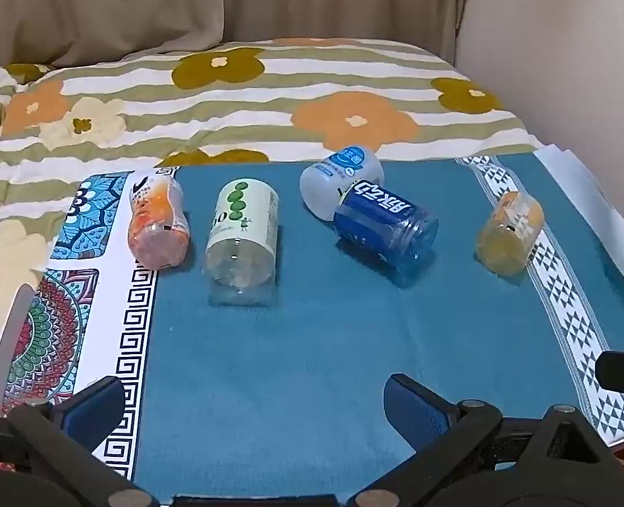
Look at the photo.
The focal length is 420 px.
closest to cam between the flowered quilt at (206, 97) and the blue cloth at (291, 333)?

The blue cloth

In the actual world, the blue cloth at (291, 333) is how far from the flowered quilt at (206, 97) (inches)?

33in

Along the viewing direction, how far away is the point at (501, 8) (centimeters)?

104cm

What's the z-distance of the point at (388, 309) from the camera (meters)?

0.38m

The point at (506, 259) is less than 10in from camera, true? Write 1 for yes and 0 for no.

0

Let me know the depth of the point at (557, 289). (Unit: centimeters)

41cm

